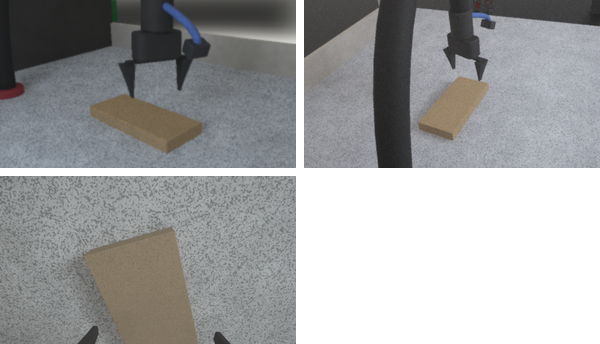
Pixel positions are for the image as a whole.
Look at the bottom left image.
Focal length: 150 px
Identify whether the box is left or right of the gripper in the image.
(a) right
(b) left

(b)

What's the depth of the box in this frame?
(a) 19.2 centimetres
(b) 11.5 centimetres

(a)

